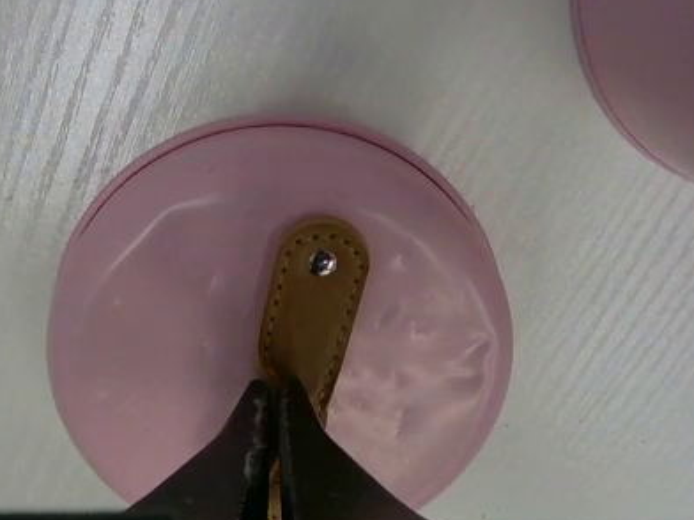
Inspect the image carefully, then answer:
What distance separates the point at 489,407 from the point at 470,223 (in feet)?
0.14

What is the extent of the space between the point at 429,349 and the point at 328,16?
73mm

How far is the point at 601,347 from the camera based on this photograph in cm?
18.2

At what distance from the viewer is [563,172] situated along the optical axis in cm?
16.3

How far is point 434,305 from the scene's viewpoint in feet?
0.49

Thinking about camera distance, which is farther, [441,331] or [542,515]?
[542,515]

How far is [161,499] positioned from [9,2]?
10.8cm

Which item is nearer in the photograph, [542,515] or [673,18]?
[673,18]

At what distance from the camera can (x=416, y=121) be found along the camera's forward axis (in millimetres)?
155

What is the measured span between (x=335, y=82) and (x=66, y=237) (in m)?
0.07

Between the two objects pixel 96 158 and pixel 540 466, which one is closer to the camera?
pixel 96 158

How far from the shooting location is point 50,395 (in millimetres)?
171

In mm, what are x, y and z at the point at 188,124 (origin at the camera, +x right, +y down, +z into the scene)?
(-34, -29, 149)

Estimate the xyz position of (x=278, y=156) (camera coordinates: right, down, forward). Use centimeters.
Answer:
(-1.4, -2.0, 13.9)

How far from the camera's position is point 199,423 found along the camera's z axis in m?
0.15

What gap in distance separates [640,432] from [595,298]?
4.6 centimetres

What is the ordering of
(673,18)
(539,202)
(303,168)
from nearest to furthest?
(673,18), (303,168), (539,202)

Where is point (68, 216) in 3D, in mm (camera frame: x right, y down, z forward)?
(-64, -10, 154)

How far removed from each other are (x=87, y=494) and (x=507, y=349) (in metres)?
0.12

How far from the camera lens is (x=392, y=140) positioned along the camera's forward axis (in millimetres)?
155

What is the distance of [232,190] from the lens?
0.14 m

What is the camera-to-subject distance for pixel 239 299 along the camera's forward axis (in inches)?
5.46

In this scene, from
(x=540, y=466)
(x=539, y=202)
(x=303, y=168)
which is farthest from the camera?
(x=540, y=466)
